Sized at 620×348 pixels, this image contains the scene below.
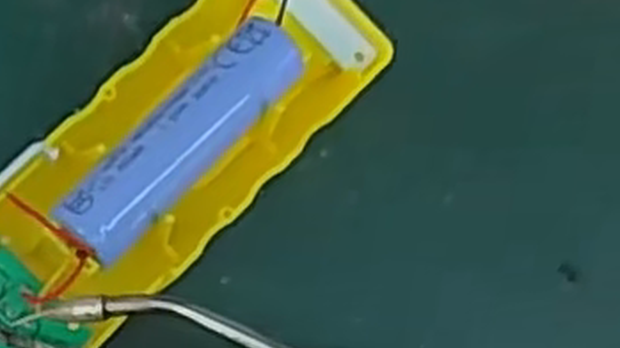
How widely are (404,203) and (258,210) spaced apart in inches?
1.48

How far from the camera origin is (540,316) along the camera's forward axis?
0.287 meters

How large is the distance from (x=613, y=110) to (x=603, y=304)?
0.167ft

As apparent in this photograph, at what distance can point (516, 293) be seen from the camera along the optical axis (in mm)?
286

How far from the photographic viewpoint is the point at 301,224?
0.273 m

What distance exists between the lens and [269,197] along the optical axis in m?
0.272

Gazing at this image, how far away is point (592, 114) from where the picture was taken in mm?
300

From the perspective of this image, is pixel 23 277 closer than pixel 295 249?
Yes

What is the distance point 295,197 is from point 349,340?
0.037 meters

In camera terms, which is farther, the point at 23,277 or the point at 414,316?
the point at 414,316

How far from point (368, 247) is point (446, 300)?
0.079 feet

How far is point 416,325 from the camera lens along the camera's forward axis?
276mm

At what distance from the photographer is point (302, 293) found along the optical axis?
27.0 centimetres

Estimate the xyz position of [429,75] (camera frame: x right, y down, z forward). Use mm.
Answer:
(30, -25, 287)

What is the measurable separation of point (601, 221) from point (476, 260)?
3.7 cm

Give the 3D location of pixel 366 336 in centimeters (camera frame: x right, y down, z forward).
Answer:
(1.4, 4.0, 27.2)

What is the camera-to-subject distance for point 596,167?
29.9cm

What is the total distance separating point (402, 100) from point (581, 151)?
0.167 ft

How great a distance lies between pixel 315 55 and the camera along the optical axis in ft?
0.886

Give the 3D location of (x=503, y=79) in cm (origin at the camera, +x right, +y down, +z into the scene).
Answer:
(4.9, -2.4, 29.4)
